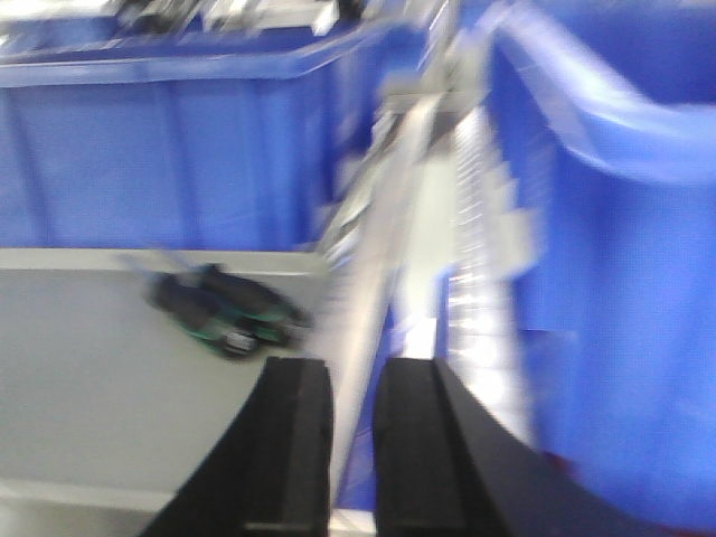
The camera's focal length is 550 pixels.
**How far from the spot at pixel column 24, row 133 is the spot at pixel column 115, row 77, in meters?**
I'd say 0.100 meters.

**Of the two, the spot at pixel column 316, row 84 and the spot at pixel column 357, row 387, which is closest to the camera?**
The spot at pixel column 357, row 387, I think.

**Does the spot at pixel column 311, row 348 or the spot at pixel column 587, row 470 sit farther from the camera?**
My answer is the spot at pixel column 311, row 348.

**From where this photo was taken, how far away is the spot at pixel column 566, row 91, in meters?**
0.202 meters, roughly.

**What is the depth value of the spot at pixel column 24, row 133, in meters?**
Maybe 0.442 meters.

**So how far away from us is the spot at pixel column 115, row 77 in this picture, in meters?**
Its depth is about 0.405 meters.

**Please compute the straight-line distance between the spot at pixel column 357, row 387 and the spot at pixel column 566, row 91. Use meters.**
roughly 0.187 meters

